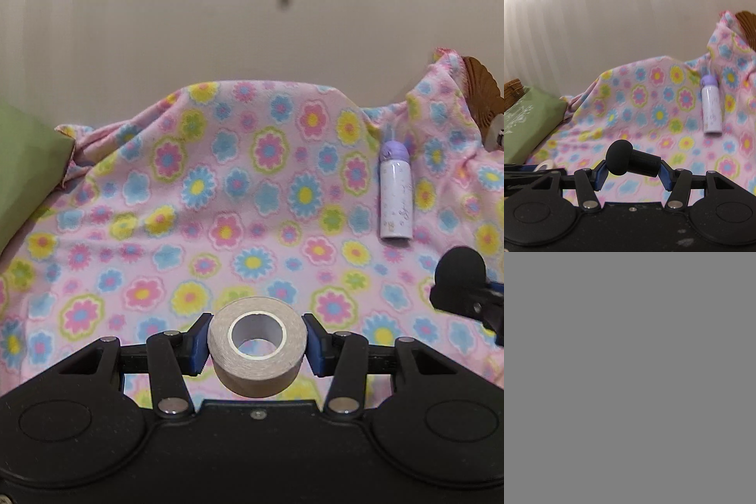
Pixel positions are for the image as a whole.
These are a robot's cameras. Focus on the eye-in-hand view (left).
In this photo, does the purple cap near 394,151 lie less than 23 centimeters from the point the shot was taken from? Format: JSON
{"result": false}

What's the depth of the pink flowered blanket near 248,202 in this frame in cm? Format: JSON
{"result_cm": 49.3}

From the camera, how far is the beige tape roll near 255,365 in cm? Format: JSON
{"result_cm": 11.6}

